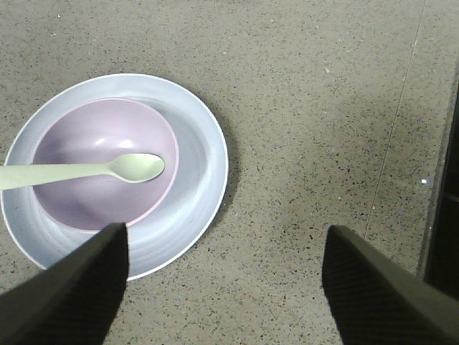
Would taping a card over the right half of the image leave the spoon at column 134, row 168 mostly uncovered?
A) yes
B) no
A
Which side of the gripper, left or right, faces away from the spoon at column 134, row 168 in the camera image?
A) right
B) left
A
